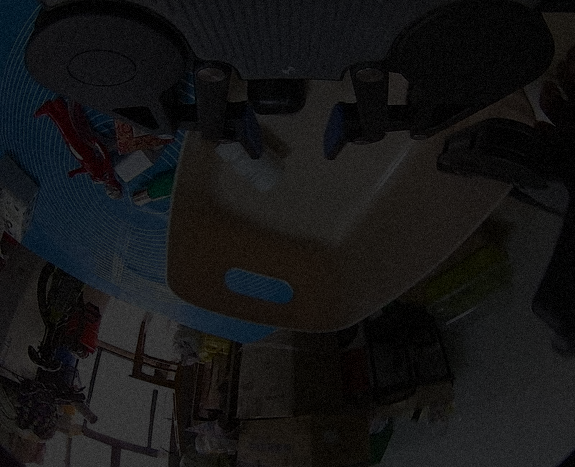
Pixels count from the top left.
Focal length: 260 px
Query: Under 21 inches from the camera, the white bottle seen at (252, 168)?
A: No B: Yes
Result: B: Yes
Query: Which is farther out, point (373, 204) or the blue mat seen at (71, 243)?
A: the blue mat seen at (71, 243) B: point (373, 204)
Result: A: the blue mat seen at (71, 243)
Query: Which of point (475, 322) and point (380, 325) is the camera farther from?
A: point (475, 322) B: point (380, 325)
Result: B: point (380, 325)
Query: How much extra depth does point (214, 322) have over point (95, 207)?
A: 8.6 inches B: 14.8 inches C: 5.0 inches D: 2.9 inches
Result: A: 8.6 inches
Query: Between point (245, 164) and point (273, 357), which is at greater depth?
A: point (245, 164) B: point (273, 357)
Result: B: point (273, 357)
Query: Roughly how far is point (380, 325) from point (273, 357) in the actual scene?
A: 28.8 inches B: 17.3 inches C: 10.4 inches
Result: B: 17.3 inches
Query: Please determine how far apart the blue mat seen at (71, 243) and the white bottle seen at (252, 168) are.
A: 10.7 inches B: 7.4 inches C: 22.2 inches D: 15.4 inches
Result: D: 15.4 inches
